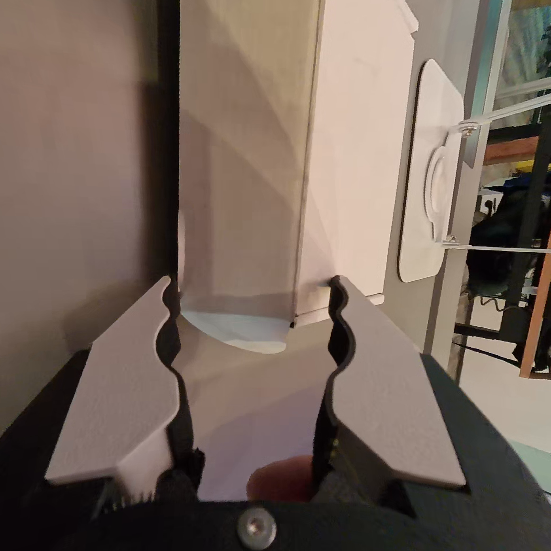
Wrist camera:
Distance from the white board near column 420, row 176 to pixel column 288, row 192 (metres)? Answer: Around 0.304 metres.
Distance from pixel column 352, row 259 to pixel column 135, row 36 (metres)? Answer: Around 0.132 metres.
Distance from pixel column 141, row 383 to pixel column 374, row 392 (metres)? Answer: Around 0.058 metres.
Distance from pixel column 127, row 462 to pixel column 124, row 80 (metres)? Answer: Around 0.136 metres.
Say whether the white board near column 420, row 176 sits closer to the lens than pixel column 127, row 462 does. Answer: No.
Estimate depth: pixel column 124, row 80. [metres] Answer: Around 0.129 metres.
